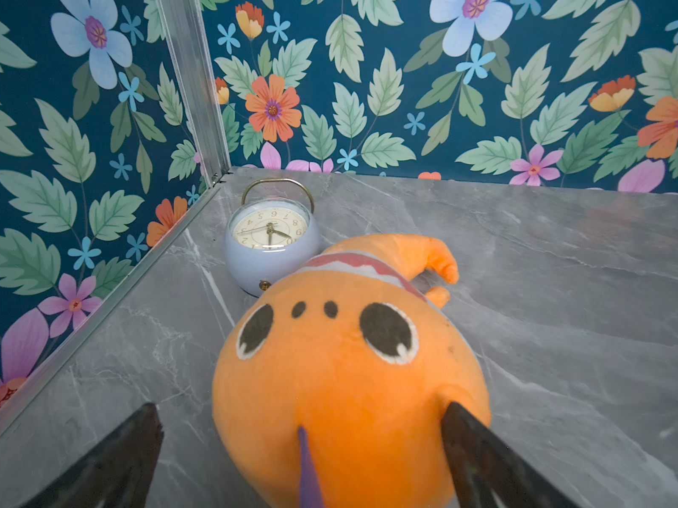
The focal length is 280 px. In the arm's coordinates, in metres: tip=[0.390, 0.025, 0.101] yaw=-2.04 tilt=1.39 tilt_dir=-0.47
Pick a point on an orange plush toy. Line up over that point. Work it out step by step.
Orange plush toy: at (348, 374)
Where the gripper would land: (306, 416)
Error right in the image ~ 0.015 m
Error up in the image ~ 0.008 m
Image right, in the arm's axes = (cos(yaw), sin(yaw)) = (cos(-2.04), sin(-2.04)) = (-0.452, -0.892)
Image up, in the arm's axes = (-sin(yaw), cos(yaw)) = (0.892, -0.452)
Move = error right * image right + error up * image up = 0.015 * (-0.452, -0.892) + 0.008 * (0.892, -0.452) = (0.000, -0.017) m
New position = tip + move = (0.390, 0.025) + (0.000, -0.017) = (0.390, 0.008) m
Length of the move = sqrt(0.000**2 + (-0.017)**2) = 0.017 m
Lined up before moving (within 0.02 m)? 0.017 < 0.02, so yes
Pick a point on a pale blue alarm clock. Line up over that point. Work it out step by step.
Pale blue alarm clock: at (272, 246)
Where the gripper would land: (306, 416)
Error right in the image ~ -0.029 m
Error up in the image ~ 0.151 m
Image right, in the arm's axes = (cos(yaw), sin(yaw)) = (cos(-2.04), sin(-2.04)) = (-0.452, -0.892)
Image up, in the arm's axes = (-sin(yaw), cos(yaw)) = (0.892, -0.452)
Move = error right * image right + error up * image up = -0.029 * (-0.452, -0.892) + 0.151 * (0.892, -0.452) = (0.148, -0.042) m
New position = tip + move = (0.390, 0.025) + (0.148, -0.042) = (0.538, -0.017) m
Length of the move = sqrt(0.148**2 + (-0.042)**2) = 0.154 m
Lined up before moving (within 0.02 m)? 0.154 >= 0.02, so no
